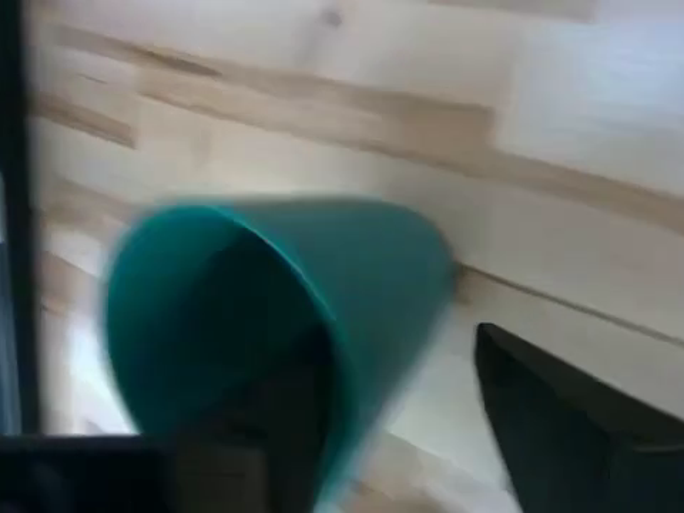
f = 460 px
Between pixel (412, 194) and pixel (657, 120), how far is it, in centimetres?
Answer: 8.5
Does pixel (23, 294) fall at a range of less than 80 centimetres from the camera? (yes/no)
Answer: yes
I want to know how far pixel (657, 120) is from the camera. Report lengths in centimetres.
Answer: 13.8
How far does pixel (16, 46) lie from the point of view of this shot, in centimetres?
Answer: 28.5
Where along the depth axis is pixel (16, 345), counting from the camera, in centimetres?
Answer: 34.5
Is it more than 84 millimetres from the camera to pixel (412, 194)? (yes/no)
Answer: yes
